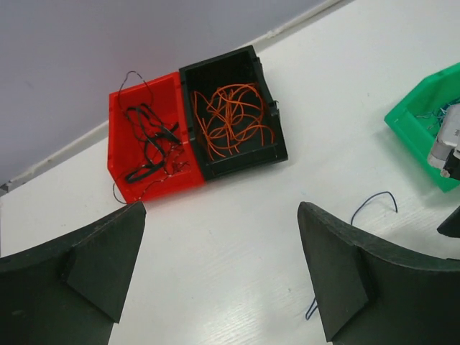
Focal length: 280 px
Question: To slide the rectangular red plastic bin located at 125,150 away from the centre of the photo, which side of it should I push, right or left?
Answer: right

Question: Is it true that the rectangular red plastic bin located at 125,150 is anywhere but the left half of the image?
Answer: no

